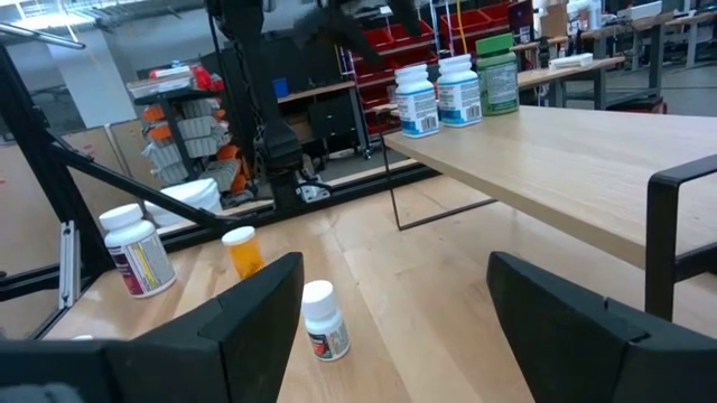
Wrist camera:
To face the white-capped medicine bottle located at (322,314) head-on, the arm should shift in its camera frame down.
The off-center distance of the white-capped medicine bottle located at (322,314) from the gripper centerline is 4.4 cm to the left.
Your fingertips get to the small white-capped bottle located at (415,90) if you move the hand 5.2 cm to the right, 3.1 cm up and 34.2 cm forward.
The axial distance from the jaws to the white-capped medicine bottle located at (322,314) is 16.2 cm.
